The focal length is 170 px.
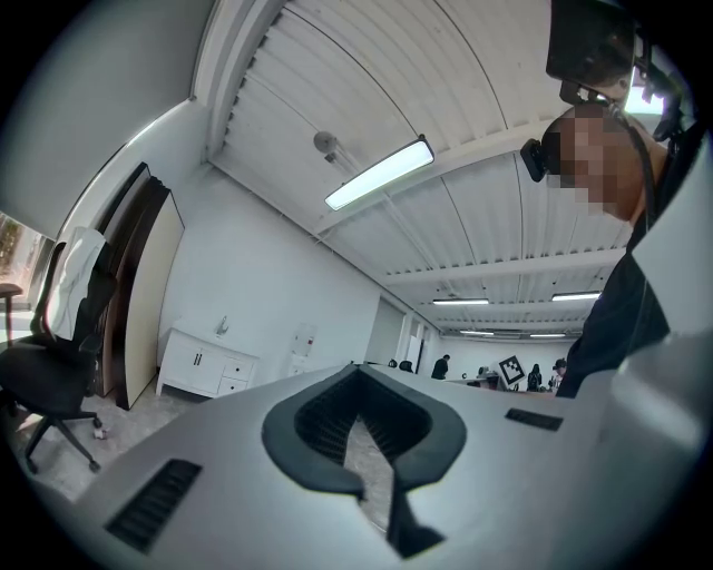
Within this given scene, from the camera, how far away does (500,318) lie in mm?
4182

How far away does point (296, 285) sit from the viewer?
2661mm

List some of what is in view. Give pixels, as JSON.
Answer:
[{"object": "cabinet", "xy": [206, 365]}]

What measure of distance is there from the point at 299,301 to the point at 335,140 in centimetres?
226.2

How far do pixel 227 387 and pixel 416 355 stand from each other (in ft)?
16.411

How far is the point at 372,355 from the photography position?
4.062 meters

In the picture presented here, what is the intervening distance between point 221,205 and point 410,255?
3150 millimetres

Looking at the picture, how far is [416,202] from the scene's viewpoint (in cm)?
187.5

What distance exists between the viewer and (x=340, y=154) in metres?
1.526

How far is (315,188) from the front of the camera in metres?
2.089

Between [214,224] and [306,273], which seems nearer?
[214,224]

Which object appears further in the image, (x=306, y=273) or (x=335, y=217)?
(x=306, y=273)

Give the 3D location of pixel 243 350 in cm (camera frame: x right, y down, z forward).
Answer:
(-124.9, 71.8, 158.5)

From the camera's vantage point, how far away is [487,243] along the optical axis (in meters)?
2.040

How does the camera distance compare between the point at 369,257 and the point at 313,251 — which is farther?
the point at 369,257

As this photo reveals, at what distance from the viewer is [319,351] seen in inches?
111.88

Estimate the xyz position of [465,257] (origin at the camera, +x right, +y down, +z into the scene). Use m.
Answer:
(1.816, -0.465, 2.502)

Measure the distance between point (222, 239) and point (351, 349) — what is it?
9.828 ft
